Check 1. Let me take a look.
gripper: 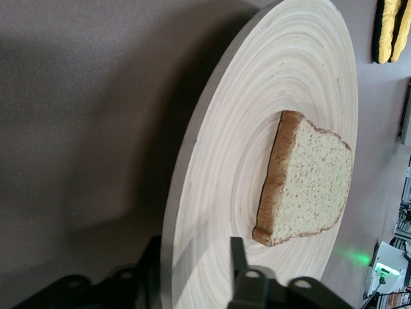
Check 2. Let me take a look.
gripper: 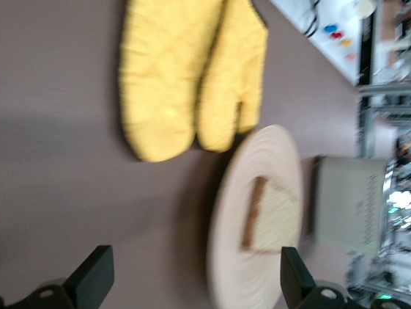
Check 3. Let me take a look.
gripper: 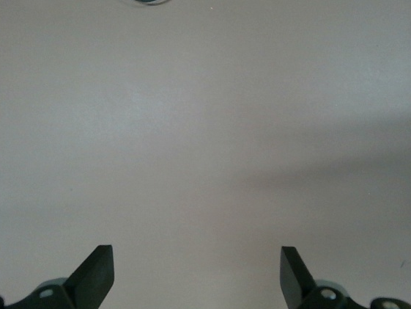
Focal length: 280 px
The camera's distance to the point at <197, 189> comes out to 615 millimeters.
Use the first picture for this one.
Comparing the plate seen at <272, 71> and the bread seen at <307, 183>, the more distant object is the bread.
